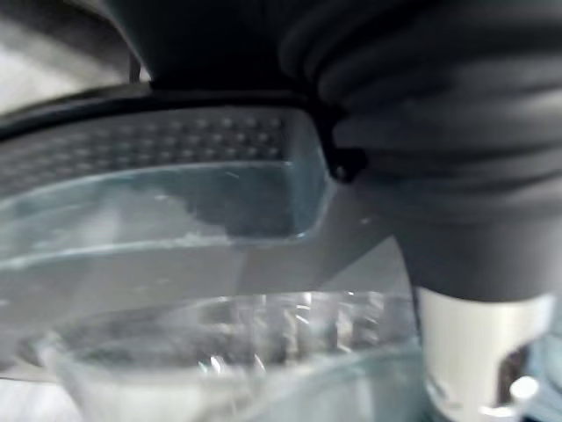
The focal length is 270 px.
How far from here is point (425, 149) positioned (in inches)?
2.55

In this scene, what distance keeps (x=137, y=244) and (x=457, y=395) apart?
0.445 ft

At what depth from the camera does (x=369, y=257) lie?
126 mm

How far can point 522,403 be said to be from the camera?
0.081 meters

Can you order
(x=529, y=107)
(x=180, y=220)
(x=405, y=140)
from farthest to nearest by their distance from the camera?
(x=180, y=220) > (x=529, y=107) > (x=405, y=140)

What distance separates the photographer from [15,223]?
118mm

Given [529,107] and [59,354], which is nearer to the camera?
[529,107]

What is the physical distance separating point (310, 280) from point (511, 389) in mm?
78

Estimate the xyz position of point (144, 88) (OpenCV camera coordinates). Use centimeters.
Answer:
(-5.4, -5.2, 10.4)

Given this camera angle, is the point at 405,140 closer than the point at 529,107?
Yes

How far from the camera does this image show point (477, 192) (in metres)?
0.105

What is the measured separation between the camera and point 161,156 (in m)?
0.114

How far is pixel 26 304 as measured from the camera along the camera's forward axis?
0.129 metres

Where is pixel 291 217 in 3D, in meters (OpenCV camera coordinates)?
(0.002, -0.004, 0.121)

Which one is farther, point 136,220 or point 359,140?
point 136,220

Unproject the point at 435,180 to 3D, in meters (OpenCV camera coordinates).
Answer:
(0.037, -0.011, 0.068)

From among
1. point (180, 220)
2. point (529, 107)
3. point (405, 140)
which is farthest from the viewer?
point (180, 220)

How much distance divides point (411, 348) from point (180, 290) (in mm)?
122

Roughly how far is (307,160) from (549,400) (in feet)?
0.515

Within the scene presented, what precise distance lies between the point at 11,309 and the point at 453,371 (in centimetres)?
18.9

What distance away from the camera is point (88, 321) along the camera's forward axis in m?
0.134

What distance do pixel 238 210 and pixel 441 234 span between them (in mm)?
90

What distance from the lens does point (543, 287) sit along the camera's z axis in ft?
0.357
